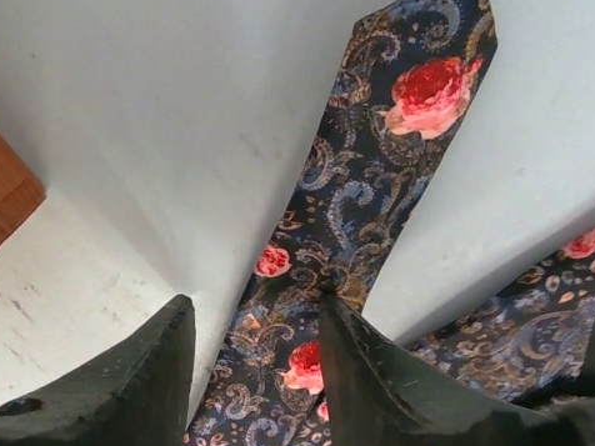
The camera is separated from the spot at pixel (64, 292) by 153 mm.
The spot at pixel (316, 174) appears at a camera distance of 130 mm.
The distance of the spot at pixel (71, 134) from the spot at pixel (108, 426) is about 89 mm.
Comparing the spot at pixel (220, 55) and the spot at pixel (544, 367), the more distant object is the spot at pixel (544, 367).
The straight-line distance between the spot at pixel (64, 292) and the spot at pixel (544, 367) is 138 mm.
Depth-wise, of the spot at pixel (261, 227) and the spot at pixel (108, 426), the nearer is the spot at pixel (108, 426).
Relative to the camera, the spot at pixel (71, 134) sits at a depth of 130 mm.
